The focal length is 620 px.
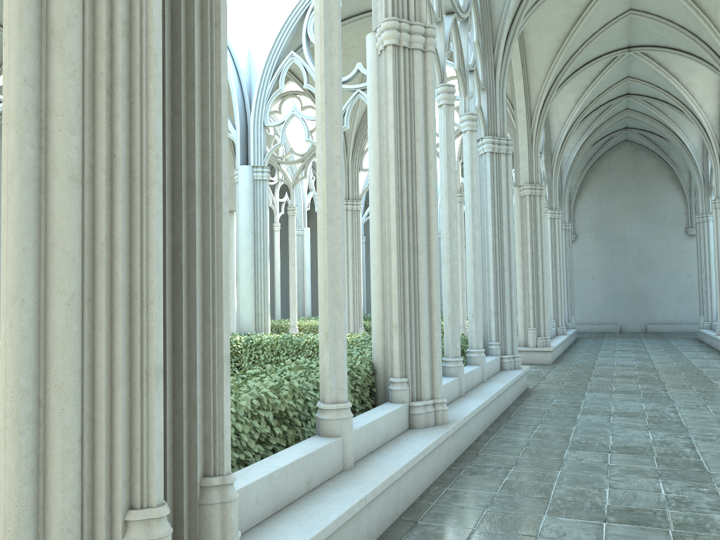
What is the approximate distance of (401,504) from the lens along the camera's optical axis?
14.4 feet

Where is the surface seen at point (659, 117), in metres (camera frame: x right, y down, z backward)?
(9.52, -4.87, -19.85)

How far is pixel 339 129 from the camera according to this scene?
436cm

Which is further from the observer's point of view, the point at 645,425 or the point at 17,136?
the point at 645,425

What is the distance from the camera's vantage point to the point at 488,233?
9.92 m

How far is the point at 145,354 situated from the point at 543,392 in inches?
337

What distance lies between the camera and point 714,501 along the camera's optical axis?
4502 mm

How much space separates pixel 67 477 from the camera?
2068 millimetres

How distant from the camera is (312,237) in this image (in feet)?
101

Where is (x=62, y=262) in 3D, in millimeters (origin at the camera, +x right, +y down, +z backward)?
(-998, -25, -2094)

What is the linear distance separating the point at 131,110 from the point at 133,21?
0.32 metres

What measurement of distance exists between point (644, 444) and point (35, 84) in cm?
620

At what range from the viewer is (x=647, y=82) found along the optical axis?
17.8 m

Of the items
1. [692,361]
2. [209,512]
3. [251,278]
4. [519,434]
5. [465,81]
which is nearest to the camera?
[209,512]

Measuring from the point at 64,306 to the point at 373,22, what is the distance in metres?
4.74

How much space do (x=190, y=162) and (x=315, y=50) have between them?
2232 millimetres

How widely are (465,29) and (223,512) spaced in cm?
801

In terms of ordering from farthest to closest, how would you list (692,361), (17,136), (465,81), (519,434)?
(692,361)
(465,81)
(519,434)
(17,136)

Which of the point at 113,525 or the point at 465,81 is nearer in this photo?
the point at 113,525

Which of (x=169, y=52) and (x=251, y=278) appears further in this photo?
(x=251, y=278)

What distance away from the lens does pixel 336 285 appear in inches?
169

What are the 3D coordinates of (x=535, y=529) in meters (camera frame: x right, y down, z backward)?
(1.14, 1.68, -4.04)

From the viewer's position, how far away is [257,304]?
38.4 ft
